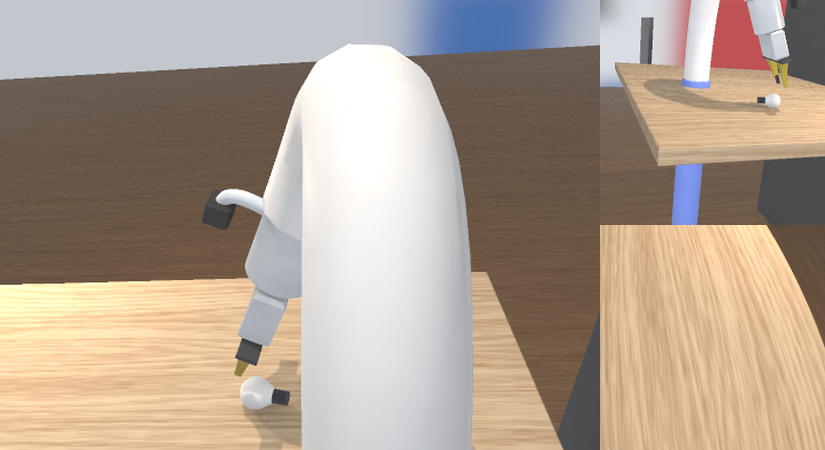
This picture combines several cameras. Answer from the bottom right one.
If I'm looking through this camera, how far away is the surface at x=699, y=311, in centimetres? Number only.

29.0

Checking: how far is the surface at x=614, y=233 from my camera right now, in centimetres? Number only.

34.0

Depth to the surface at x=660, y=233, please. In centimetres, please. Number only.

35.0

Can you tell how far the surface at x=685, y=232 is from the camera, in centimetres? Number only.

35.9

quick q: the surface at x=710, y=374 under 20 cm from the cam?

No

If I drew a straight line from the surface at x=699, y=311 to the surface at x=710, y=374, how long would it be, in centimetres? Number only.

7.7

